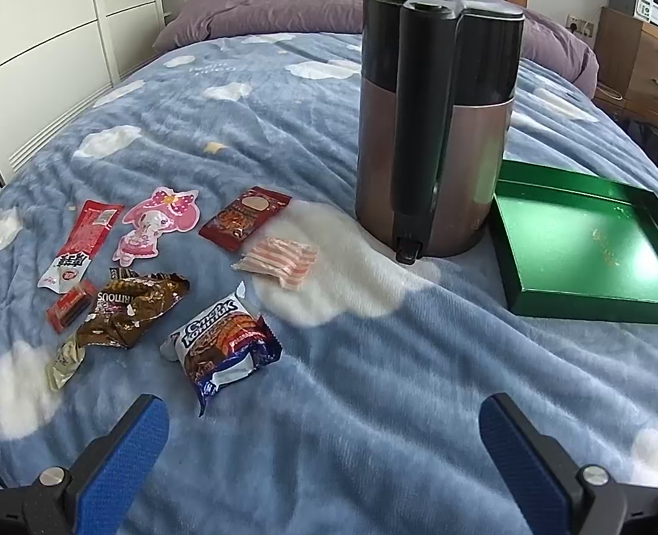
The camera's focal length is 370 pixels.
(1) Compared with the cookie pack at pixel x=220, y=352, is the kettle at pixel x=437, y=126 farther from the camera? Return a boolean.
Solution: False
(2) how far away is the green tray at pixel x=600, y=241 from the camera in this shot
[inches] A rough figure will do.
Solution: 14
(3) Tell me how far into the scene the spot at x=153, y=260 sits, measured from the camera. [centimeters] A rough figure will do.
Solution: 34
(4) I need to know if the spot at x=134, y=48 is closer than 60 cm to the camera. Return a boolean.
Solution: False
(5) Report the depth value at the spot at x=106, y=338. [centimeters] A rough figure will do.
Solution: 27
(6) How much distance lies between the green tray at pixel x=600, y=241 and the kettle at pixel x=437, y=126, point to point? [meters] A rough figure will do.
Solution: 0.30
